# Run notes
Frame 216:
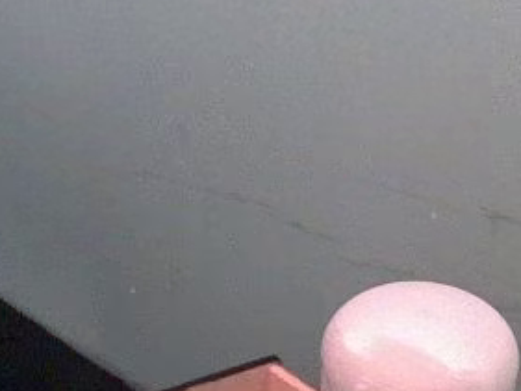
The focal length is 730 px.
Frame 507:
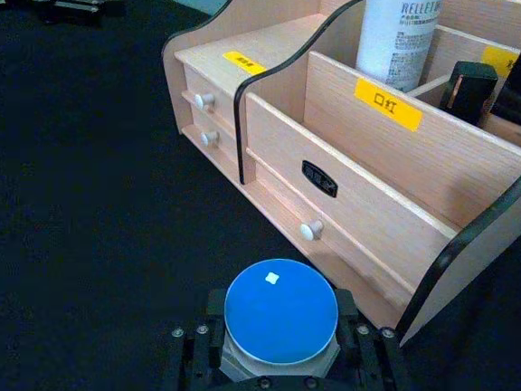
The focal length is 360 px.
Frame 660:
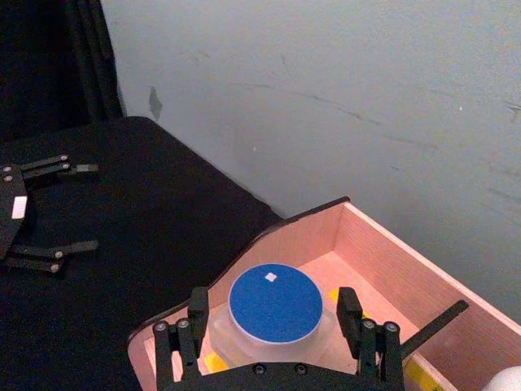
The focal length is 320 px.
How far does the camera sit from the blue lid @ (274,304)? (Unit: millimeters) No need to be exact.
Roughly 172 mm
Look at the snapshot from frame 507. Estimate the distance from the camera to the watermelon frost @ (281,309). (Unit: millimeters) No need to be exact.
Roughly 149 mm
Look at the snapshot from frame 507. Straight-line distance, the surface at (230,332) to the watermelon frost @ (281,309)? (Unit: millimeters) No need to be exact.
Roughly 23 mm
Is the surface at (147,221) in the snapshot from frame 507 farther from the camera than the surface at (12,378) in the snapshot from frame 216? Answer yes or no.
No
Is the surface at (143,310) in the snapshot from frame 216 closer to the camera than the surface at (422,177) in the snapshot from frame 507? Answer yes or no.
No
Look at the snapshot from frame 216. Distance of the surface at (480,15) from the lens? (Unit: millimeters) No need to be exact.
Roughly 321 mm
